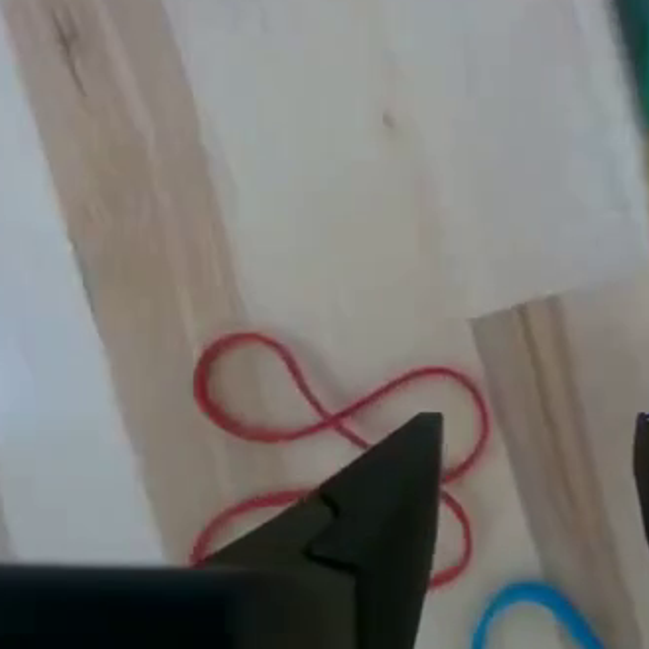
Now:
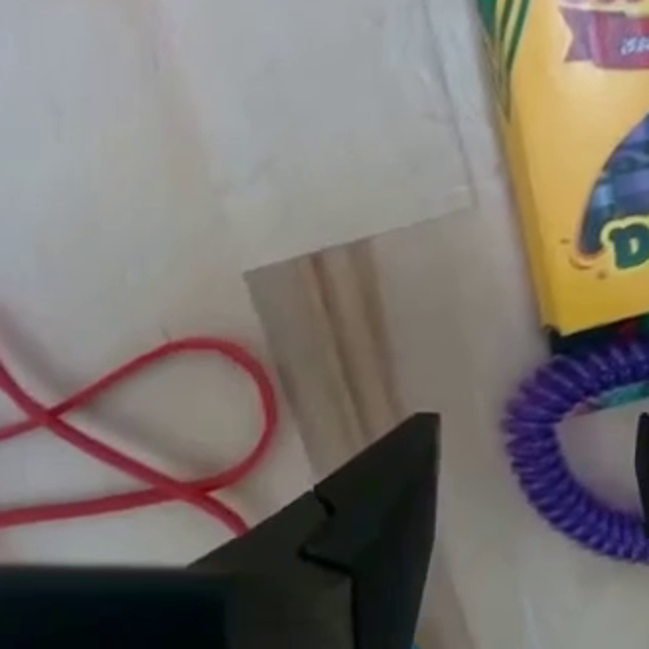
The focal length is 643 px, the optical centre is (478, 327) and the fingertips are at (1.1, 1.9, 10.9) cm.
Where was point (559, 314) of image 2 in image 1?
out of view
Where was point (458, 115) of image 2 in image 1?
[629, 205]
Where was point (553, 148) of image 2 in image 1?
out of view
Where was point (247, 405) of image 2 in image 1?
[468, 420]
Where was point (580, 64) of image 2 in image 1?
out of view
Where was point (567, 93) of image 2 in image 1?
out of view
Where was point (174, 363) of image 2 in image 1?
[418, 385]
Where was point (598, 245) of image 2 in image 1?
out of view
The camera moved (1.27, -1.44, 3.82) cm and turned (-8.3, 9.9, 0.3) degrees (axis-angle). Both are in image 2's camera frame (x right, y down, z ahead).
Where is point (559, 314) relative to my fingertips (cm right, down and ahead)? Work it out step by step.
In image 1: out of view, so can't triangulate
Estimated depth: about 11.1 cm
Right of the camera = (x - centre x) * depth / focal length = (559 - 478) * 11.1 / 643 = 1.4 cm
Down from the camera = (y - centre y) * depth / focal length = (314 - 327) * 11.1 / 643 = -0.2 cm
From the fingertips = (right, down, depth) - fingertips = (1.4, -0.2, 11.1) - (1.1, 1.9, 10.9) = (0.3, -2.1, 0.2) cm
Between the fingers? no
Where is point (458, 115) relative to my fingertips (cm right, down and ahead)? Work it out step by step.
In image 1: (629, 205)
Lens distortion: small
Without the rotation = (629, 205) rotated by (8.3, -9.9, -0.3) degrees = (518, 109)
Parallax in x = 518 - 458 = 60 px
Pixels from centre = 518 - 478 = 40 px
Depth = (focal length * move right - pixels from centre * move ahead) / parallax = (643 * 1.27 - 40 * 3.82) / 60 = (816.61 - 152.8) / 60 = 663.81 / 60 = 11.1 cm
Right of the camera = (x - centre x) * depth / focal length = (458 - 478) * 11.1 / 643 = -0.3 cm
Down from the camera = (y - centre y) * depth / focal length = (115 - 327) * 11.1 / 643 = -3.7 cm
From the fingertips = (right, down, depth) - fingertips = (-0.3, -3.7, 11.1) - (1.1, 1.9, 10.9) = (-1.4, -5.6, 0.2) cm
Between the fingers? no
